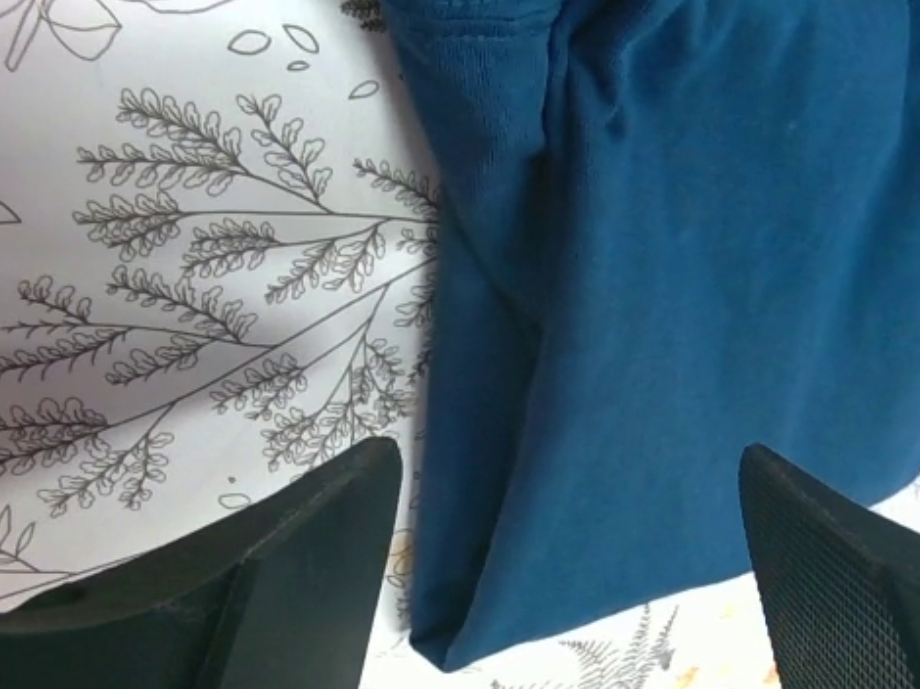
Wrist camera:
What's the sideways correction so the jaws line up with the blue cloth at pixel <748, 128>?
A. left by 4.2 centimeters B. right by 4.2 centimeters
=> B.
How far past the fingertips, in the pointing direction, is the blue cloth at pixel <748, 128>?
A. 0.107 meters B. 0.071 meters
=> B.
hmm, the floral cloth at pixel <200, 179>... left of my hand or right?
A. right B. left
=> B.
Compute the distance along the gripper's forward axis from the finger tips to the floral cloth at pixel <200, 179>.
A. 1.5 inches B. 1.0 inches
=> B.
